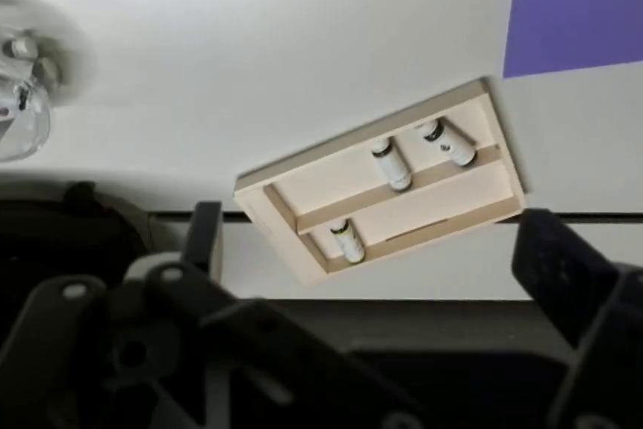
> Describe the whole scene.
A light wooden tray with a divider lies at an angle across a dark gap between two white surfaces, with small white cylinders inside it. A clear container is partly visible at the upper left, a purple patch is at the upper right, and a black object lies at the left edge. Dark gripper parts fill much of the lower part of the view.
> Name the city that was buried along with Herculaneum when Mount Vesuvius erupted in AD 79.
Pompeii was buried along with Herculaneum.
> Nearer to camera: the tray near (322, 185), or the smooth white tabletop near (237, 41)? Reply in plain English.
The smooth white tabletop, by the look of it.
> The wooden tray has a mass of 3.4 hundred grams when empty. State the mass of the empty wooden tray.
The empty wooden tray has a mass of 3.4 hundred grams.
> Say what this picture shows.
A pale wooden tray holding three small white cylinders with dark ends sits on a white surface, with dark gripper parts in the foreground.
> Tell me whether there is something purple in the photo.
Yes, there is a flat purple shape in the top right corner.
